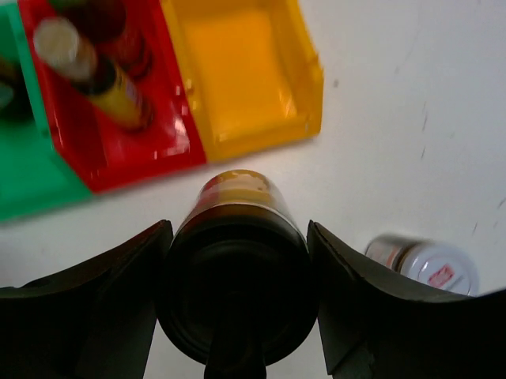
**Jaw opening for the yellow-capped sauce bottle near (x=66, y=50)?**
Width-wise, the yellow-capped sauce bottle near (x=66, y=50) comes in at 3.3 centimetres.

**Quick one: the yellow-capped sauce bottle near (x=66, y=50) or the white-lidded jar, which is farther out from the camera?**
Given the white-lidded jar and the yellow-capped sauce bottle near (x=66, y=50), the farther one from the lens is the white-lidded jar.

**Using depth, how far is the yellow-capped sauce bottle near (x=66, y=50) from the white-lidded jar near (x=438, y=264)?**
A straight line from the yellow-capped sauce bottle near (x=66, y=50) to the white-lidded jar near (x=438, y=264) would be 31.2 centimetres long.

